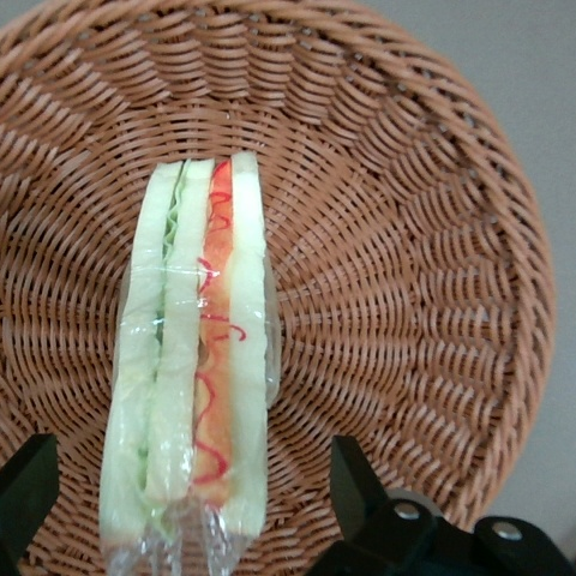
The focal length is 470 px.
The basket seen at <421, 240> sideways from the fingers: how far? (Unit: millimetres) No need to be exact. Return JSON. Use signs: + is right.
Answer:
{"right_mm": 105}
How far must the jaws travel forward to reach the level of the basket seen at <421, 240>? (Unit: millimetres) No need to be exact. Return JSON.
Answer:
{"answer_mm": 74}
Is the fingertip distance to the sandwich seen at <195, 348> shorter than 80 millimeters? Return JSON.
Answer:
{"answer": true}
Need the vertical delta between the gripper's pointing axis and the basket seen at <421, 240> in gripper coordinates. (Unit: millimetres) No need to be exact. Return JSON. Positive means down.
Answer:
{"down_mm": -67}
